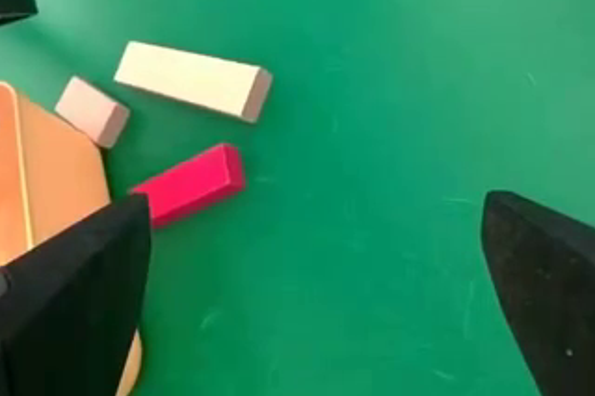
Quick one: left or right to back the gripper off from the red bar near (188, 184)? Return JSON.
Answer: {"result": "right"}
The tan bar near (194, 79) remains still. In the picture, must the red bar near (188, 184) travel down or up to get to it? Return JSON.
Answer: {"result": "up"}
right or left: where does the red bar near (188, 184) have to go to get to the tan cube near (92, 110)? Return JSON.
Answer: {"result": "left"}
Hey, how would you shift the tan cube near (92, 110) so it ends up where the tan bar near (194, 79) is? Use the camera's left/right, up/down and forward/back. (Unit: centimetres) Positive means right and up and forward. Return JSON.
Answer: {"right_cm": 7, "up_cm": 2, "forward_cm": -5}
